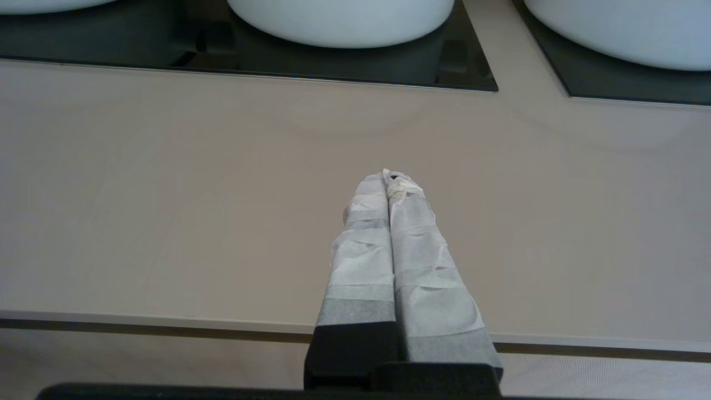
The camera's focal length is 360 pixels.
(1) Camera distance of point x=295, y=315? Answer in centimeters. Round it.
Solution: 23 cm
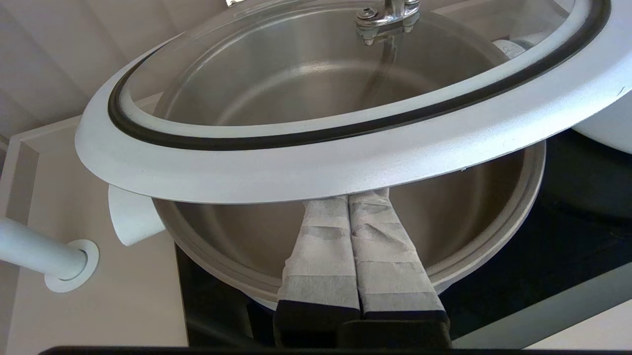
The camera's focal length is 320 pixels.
(2) Camera distance of point x=98, y=225? Answer in centimeters. Round it.
Solution: 37 cm
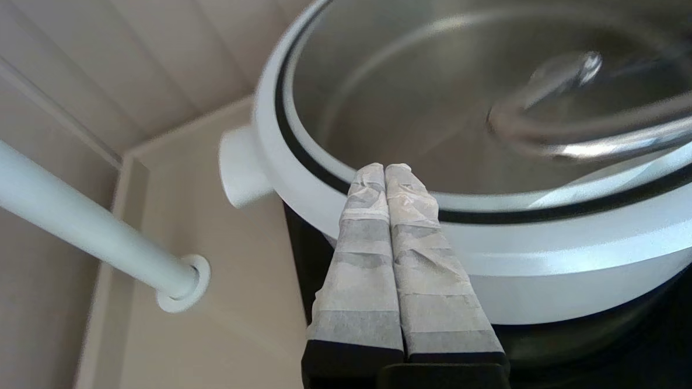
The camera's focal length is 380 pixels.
(3) Camera distance of point x=309, y=251? Answer in centimeters. Round it.
Solution: 34 cm
